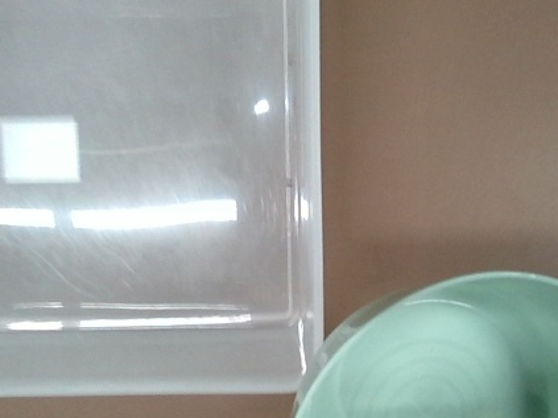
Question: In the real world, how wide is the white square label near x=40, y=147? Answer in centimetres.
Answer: Maybe 4.5 centimetres.

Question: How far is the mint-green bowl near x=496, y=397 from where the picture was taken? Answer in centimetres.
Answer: Estimated at 18.8 centimetres.

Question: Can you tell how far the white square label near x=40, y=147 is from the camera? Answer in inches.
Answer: Looks like 11.7 inches.

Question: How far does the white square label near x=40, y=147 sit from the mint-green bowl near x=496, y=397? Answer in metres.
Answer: About 0.281 metres apart.

